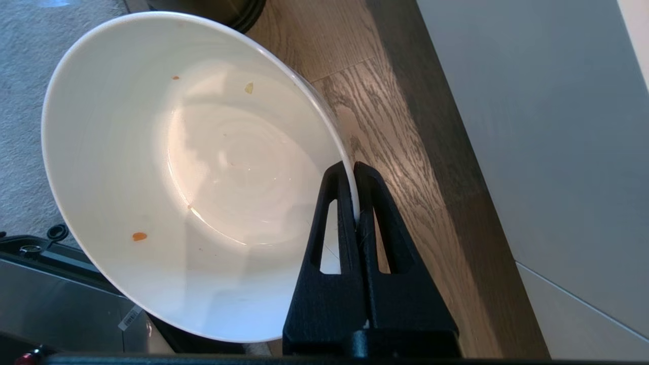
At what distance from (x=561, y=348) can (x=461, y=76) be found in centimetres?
41.7

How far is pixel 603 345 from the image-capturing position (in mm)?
356

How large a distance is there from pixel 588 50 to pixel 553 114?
72 millimetres

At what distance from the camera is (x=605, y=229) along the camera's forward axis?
0.28 meters

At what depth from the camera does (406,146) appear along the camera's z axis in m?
0.62

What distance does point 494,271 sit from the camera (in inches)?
25.15

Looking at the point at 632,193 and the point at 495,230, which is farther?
the point at 495,230

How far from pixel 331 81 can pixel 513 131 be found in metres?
0.35

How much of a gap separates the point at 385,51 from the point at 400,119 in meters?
0.13

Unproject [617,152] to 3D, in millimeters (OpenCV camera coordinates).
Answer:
(216, -24, 238)

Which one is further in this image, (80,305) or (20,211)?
(20,211)

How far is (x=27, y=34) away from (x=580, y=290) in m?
0.99

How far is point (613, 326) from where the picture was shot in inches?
12.70

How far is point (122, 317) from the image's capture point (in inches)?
14.86

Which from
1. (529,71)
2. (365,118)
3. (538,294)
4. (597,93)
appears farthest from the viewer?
(365,118)

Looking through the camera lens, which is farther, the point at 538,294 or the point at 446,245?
the point at 446,245

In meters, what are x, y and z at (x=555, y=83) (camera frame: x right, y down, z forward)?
(0.195, -0.085, 0.273)

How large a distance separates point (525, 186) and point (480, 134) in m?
0.10

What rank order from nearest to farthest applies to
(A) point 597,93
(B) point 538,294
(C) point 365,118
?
1. (A) point 597,93
2. (B) point 538,294
3. (C) point 365,118

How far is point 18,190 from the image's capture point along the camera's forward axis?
65.2cm

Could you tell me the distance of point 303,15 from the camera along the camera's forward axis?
2.015 ft

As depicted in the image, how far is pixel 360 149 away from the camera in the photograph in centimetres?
62.8

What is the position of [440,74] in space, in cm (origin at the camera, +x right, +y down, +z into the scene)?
(21.7, -20.8, 61.2)
